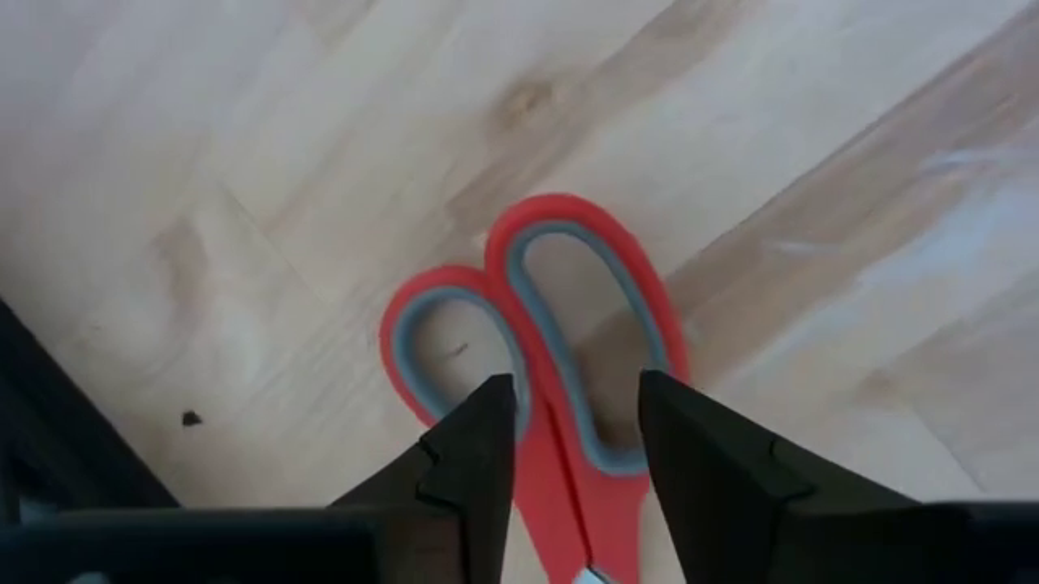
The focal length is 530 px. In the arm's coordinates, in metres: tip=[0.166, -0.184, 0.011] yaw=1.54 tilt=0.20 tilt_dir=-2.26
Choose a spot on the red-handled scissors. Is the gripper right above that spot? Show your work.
Red-handled scissors: pixel (546, 349)
Spot straight below the gripper: (579, 353)
Error right in the image: about -0.008 m
Error up in the image: about 0.002 m
Image right, in the arm's axes = (cos(yaw), sin(yaw)) = (cos(1.54), sin(1.54)) = (0.031, 1.000)
Image up, in the arm's axes = (-sin(yaw), cos(yaw)) = (-1.000, 0.031)
Move = error right * image right + error up * image up = -0.008 * (0.031, 1.000) + 0.002 * (-1.000, 0.031) = (-0.002, -0.008) m
Goal = tip + move = (0.166, -0.184) + (-0.002, -0.008) = (0.164, -0.192) m
Length of the move = sqrt((-0.002)^2 + (-0.008)^2) = 0.008 m
Lined up (within 0.02 m)? 0.008 < 0.02, so yes
